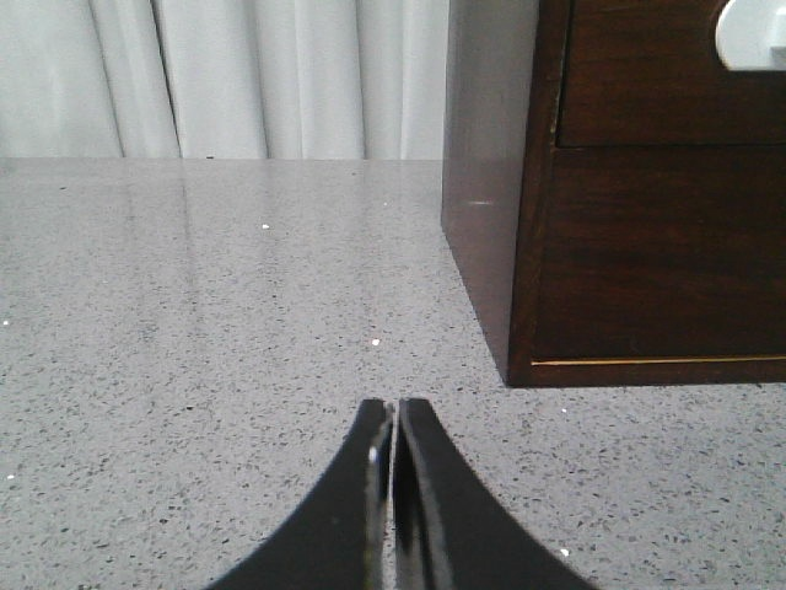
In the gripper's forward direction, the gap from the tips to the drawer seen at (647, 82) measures 15.5 centimeters.
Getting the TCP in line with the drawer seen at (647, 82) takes 10.4 centimeters to the right and 5.7 centimeters up.
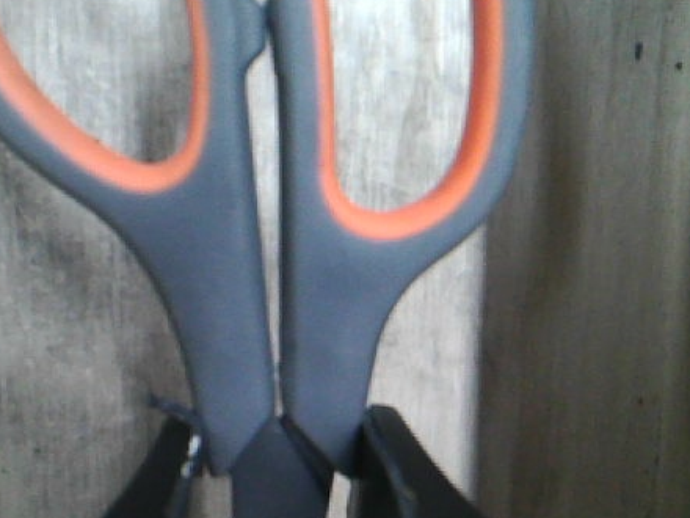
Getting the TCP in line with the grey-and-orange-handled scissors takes 1.2 centimeters to the left and 4.1 centimeters up.
